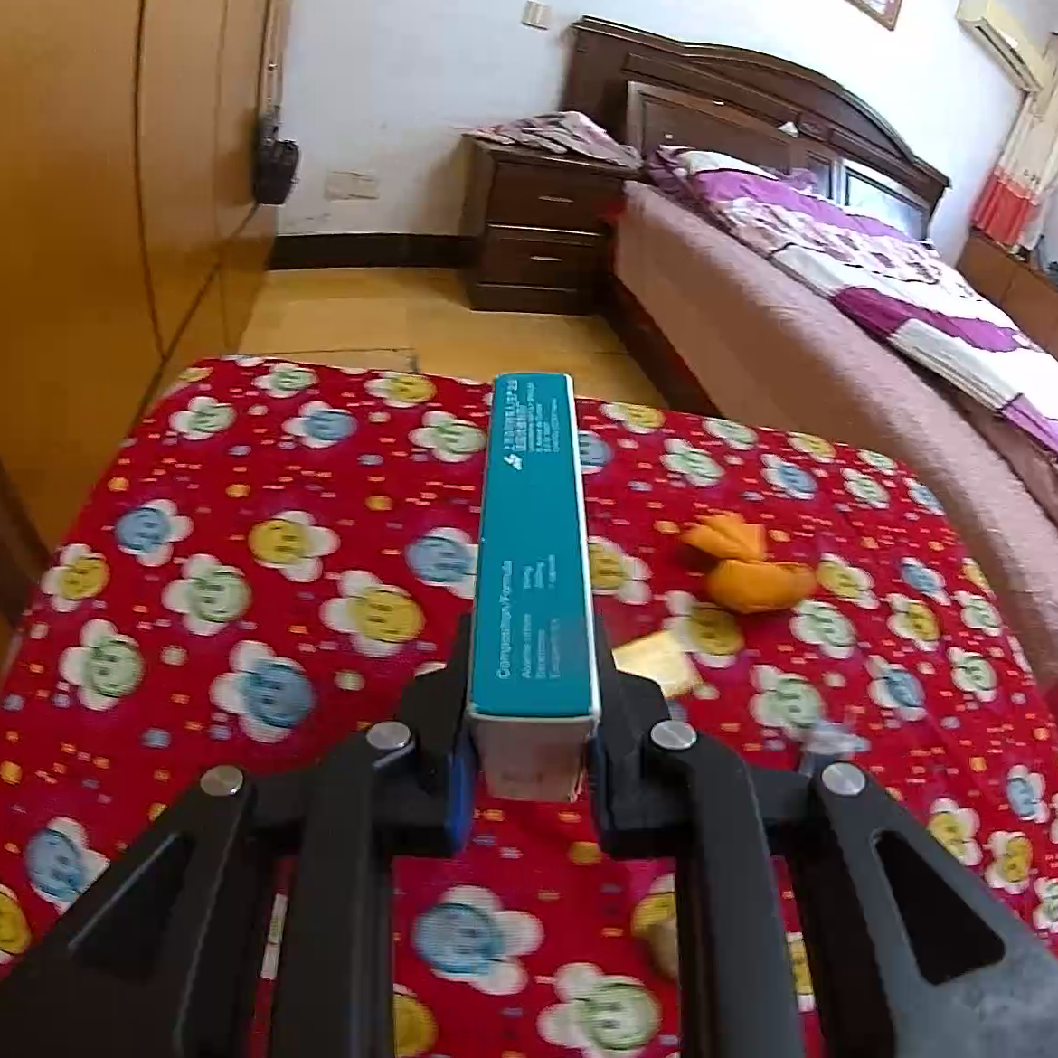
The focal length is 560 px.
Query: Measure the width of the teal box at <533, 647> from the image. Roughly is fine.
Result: 18 millimeters
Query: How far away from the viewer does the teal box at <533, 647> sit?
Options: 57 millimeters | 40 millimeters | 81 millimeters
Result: 81 millimeters
